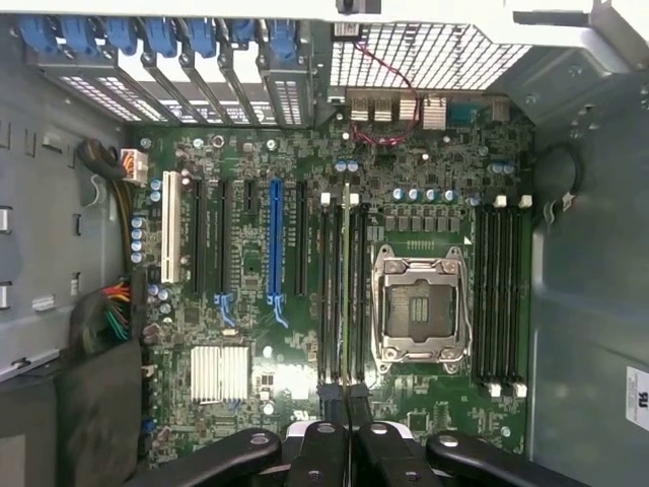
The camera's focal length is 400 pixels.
[INFO] depth of the CPU socket located at <419, 305>: 0.320 metres.
[INFO] deeper object, the spot at <565, 388> vs the spot at <427, 379>: The spot at <427, 379>.
[INFO] the spot at <584, 24> distance from lens: 0.188 metres.
[INFO] farther from camera (the spot at <259, 401> vs the spot at <18, 103>): The spot at <259, 401>.
[INFO] the spot at <197, 200> z-depth: 0.311 metres.
